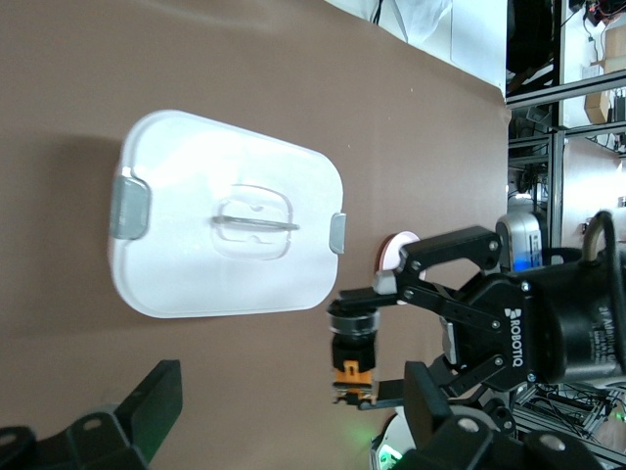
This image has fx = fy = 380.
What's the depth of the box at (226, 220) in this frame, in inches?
17.9 in

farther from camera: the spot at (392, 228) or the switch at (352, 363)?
the spot at (392, 228)

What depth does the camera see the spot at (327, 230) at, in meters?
0.577 m

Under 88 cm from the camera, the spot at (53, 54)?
yes

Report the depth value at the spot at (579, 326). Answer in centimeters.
21.7 cm

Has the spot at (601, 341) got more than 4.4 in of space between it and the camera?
yes

